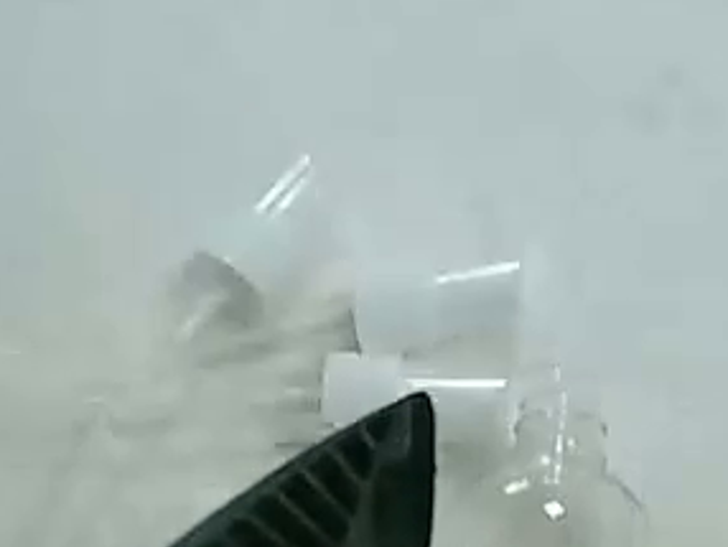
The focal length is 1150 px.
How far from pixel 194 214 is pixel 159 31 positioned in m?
0.069

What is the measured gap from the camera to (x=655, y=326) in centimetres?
28.4

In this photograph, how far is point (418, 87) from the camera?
333 mm

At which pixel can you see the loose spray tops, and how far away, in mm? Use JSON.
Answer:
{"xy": [428, 306], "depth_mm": 292}

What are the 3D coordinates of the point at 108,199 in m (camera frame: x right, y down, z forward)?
(-0.069, -0.020, 0.321)

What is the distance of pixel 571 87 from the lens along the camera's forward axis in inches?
12.92

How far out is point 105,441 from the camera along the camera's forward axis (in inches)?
11.21

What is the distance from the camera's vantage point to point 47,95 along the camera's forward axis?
34.2 centimetres

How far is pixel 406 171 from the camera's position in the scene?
1.041ft

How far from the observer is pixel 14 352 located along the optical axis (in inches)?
11.82

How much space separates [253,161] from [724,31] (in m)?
0.143

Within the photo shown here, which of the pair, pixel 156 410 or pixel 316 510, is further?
pixel 156 410

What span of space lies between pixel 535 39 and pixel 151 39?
0.115 m

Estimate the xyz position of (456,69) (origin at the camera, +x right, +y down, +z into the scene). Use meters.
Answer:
(0.027, -0.060, 0.336)

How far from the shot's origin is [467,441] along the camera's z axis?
27.2 cm

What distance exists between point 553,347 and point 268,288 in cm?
7.5
